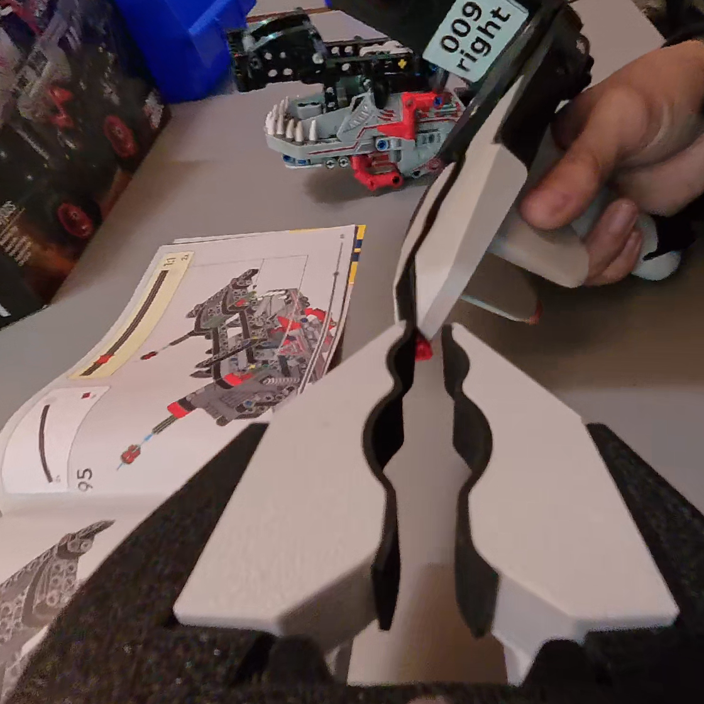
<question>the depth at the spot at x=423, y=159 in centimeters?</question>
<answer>roughly 32.9 cm</answer>
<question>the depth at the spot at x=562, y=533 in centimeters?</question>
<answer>roughly 6.9 cm</answer>
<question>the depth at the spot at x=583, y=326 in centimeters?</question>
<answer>roughly 22.5 cm</answer>
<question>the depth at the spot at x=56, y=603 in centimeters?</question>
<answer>roughly 17.9 cm</answer>
